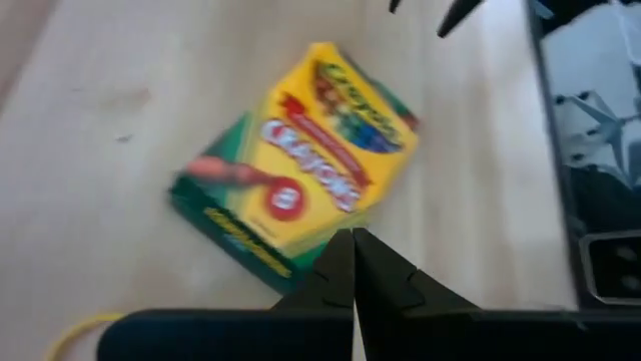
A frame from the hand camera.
(1) Can you measure the surface at column 527, row 100 to the surface at column 526, row 216? No need to be exact. Spell it out.
Solution: ten centimetres
(2) So how far away from us is the surface at column 526, row 216 in this picture? No need to be exact. Spell it out.
Solution: twenty-two centimetres
(3) I want the one farther from the camera, the surface at column 527, row 100 or the surface at column 399, row 283.
Solution: the surface at column 527, row 100
(4) In the actual world, the surface at column 345, row 331 is how far from the surface at column 219, row 291? No need to be exact. Spell it out.
Solution: ten centimetres
(5) Depth-wise, the surface at column 176, row 100 or the surface at column 401, row 82: which comes first?
Solution: the surface at column 176, row 100
(6) What is the depth value of the surface at column 345, row 331? No need to be exact. Spell it out.
Solution: four centimetres
